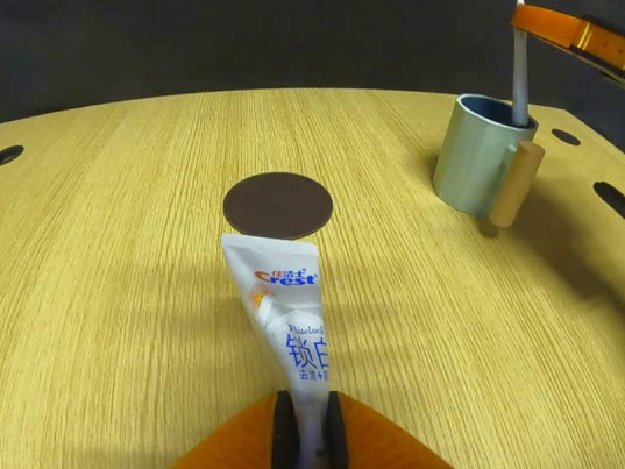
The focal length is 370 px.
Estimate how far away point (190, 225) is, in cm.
31.2
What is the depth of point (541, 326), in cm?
23.6
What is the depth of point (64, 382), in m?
0.187
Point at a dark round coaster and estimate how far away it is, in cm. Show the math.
Location: (279, 204)
Endpoints: (224, 205), (332, 205)
Span in the image = 332 - 224 = 108 px
Real span ≈ 9.9 cm
Depth = focal length * real span / span in the image = 370 * 9.9 / 108 = 33.9 cm
